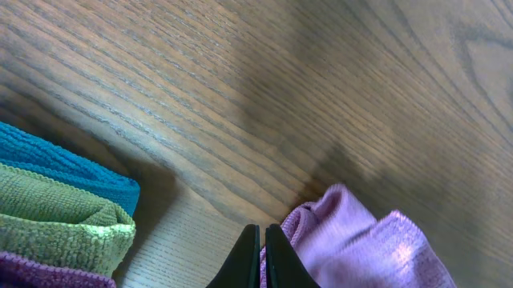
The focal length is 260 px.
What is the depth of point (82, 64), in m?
0.174
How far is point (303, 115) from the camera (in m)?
0.218
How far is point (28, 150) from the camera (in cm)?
15.4
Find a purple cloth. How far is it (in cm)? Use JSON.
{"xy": [24, 273], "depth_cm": 11.5}
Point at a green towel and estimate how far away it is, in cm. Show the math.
Location: (66, 228)
Edge pixels: (46, 264), (71, 187)
Apparent span = sqrt((71 - 46)**2 + (264 - 187)**2) = 81 px
True span ~ 4.0 cm
Distance = focal length * true span / apparent span = 260 * 4.0 / 81 = 12.8 cm
